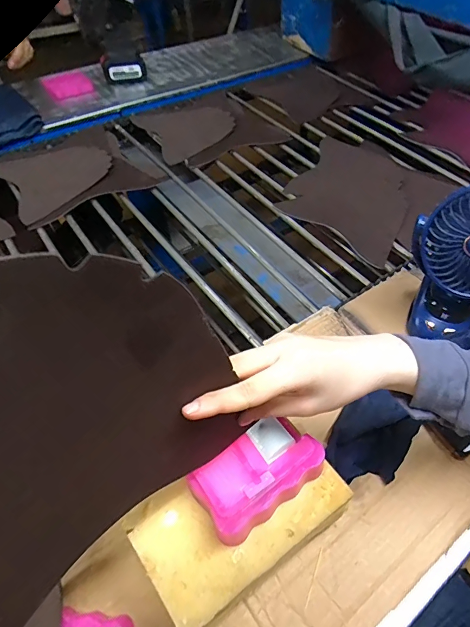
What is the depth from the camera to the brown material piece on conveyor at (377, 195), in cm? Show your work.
Edges: (293, 179), (409, 247)
Actual size parallel to the image plane: about 29.2 cm
Size in the image = sqrt((409 - 293)^2 + (247 - 179)^2) = 134 px
Focal length: about 400 px
Depth = focal length * actual size / size in the image = 400 * 29.2 / 134 = 87.2 cm
